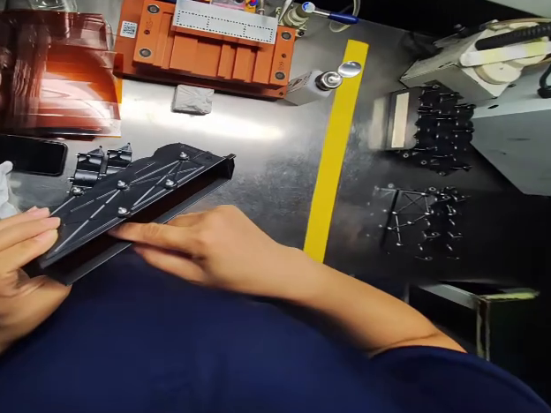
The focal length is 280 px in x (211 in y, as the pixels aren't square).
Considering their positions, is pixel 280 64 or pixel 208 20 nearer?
pixel 208 20

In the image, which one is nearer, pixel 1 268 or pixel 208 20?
pixel 1 268

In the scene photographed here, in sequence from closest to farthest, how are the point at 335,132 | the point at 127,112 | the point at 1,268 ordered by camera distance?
the point at 1,268
the point at 127,112
the point at 335,132

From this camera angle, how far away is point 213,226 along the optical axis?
0.20 meters

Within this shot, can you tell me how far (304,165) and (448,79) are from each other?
351 millimetres

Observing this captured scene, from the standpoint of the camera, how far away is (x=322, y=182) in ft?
2.15

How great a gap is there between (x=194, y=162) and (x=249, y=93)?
35.6 cm

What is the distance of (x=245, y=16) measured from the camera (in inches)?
14.92

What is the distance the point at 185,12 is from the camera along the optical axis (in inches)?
12.84

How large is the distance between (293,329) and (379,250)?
533 millimetres

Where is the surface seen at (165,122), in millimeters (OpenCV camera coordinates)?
(-188, -200, 466)

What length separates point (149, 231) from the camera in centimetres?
19.5

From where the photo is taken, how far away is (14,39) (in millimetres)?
264

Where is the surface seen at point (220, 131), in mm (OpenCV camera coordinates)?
(-94, -188, 523)

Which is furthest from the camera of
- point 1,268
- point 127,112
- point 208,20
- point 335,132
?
point 335,132

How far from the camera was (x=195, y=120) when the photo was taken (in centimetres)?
50.0

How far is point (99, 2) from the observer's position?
33.1 centimetres

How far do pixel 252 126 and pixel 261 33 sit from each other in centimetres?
21.7

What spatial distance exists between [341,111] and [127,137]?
0.45 meters

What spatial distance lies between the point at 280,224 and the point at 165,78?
429 mm

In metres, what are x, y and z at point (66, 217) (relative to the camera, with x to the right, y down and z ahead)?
(-0.149, 0.018, 0.178)

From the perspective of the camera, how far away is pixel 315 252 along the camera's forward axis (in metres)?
0.68
